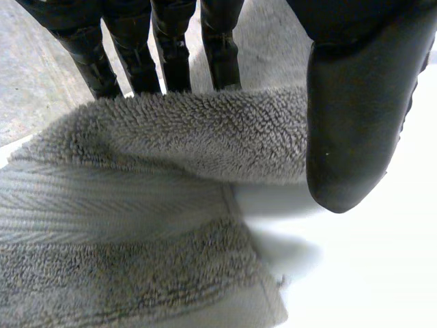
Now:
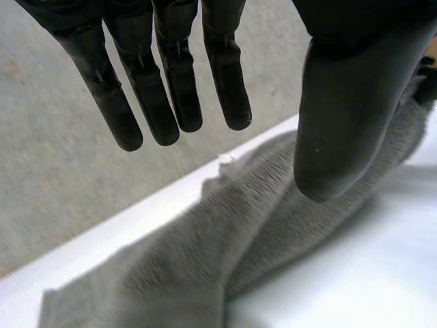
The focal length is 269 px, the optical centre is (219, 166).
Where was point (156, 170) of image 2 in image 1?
[34, 102]
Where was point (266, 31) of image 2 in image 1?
out of view
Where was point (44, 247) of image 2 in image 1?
out of view
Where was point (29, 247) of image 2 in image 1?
out of view
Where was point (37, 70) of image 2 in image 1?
out of view
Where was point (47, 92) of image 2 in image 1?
out of view
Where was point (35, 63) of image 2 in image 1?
out of view
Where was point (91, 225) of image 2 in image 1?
out of view
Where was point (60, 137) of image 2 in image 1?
out of view
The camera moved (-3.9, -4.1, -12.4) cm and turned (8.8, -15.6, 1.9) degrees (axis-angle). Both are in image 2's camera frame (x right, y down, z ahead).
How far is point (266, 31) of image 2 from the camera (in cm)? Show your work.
Same point in image 1: out of view, so can't triangulate
Estimated depth ~ 89.6 cm
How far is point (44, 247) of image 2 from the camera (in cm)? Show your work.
Same point in image 1: out of view, so can't triangulate
Estimated depth ~ 63.7 cm
